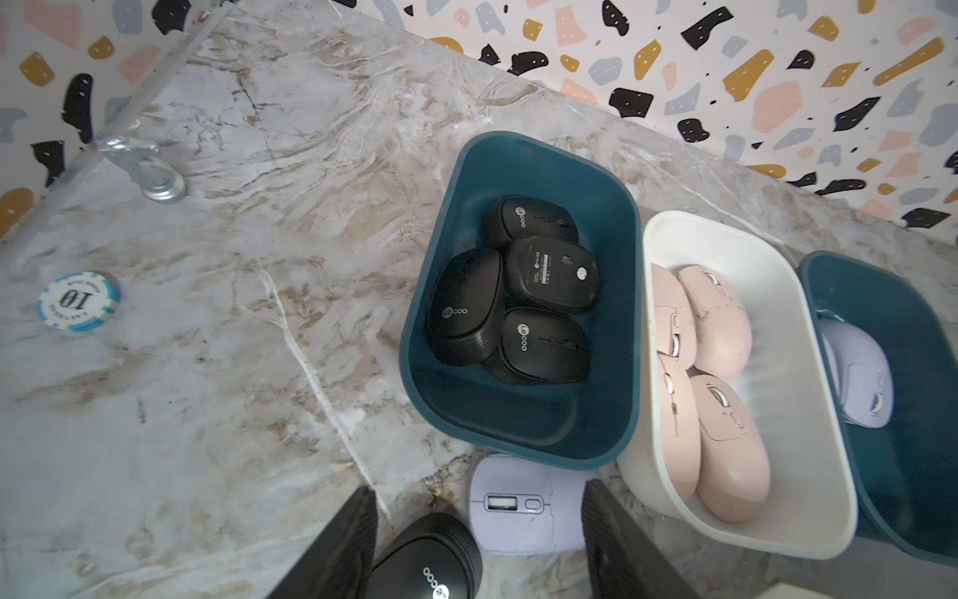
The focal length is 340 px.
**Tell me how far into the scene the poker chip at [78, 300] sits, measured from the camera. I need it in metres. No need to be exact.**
0.23 m

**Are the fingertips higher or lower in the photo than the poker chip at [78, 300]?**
lower

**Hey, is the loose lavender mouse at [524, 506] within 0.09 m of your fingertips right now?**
no

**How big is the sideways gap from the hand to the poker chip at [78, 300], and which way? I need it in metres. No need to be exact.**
left: 0.27 m

